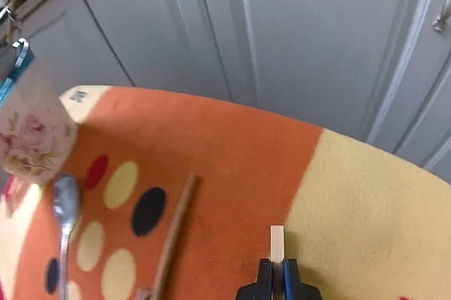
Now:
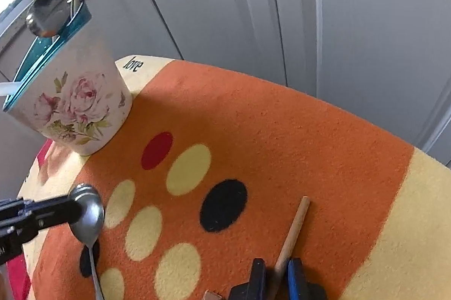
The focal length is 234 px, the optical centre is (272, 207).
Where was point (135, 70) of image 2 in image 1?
[79, 101]
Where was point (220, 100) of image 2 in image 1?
[144, 118]
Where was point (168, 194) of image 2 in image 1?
[106, 209]
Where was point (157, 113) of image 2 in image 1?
[96, 138]
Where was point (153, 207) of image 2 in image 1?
[96, 222]
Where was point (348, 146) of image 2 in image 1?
[254, 138]
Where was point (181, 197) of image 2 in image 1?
[116, 210]
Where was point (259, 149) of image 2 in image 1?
[175, 156]
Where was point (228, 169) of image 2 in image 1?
[151, 178]
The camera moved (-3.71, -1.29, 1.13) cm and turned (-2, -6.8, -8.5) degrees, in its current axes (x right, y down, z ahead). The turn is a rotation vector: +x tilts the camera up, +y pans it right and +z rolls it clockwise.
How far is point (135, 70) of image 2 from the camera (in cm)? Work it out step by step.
Same point in image 1: (79, 101)
Lens distortion: too large to triangulate
Depth by eye: about 22.6 cm
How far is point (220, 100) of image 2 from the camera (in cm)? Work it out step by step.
Same point in image 1: (144, 118)
Lens distortion: too large to triangulate
Depth by eye: about 17.6 cm
